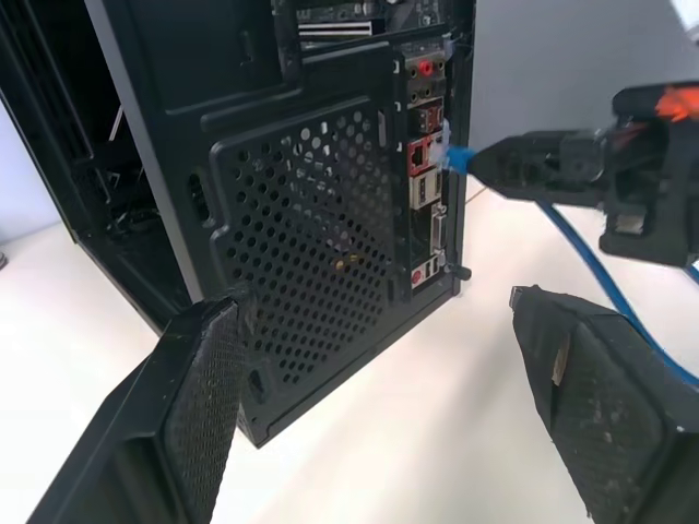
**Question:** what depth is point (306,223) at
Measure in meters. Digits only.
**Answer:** 0.203

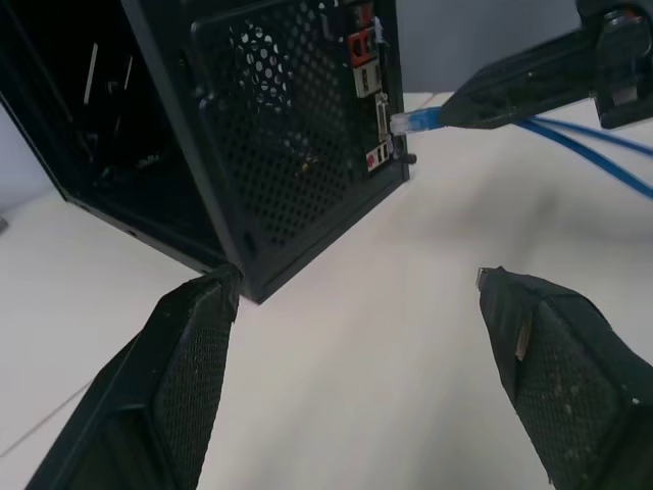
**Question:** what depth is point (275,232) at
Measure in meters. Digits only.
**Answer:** 0.257

